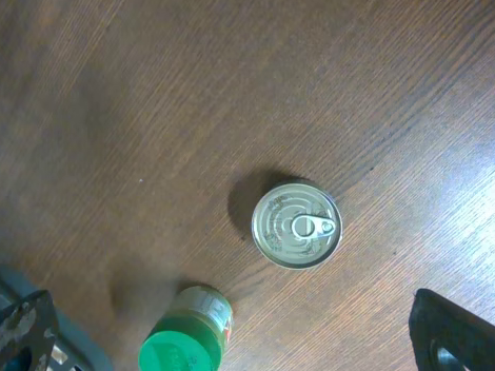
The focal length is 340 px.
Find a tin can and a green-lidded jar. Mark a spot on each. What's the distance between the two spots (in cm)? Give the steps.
Tin can: at (296, 223), depth ≈ 29.1 cm
Green-lidded jar: at (186, 343), depth ≈ 27.3 cm
Offset across the image ≈ 13.0 cm
Depth offset = 29.1 - 27.3 = 1.8 cm
Total distance = √(offset across the image² + depth offset²) = √(13.0² + 1.8²) = 13.1 cm
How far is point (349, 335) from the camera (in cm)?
33.2
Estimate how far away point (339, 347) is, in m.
0.335
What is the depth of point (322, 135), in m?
0.305
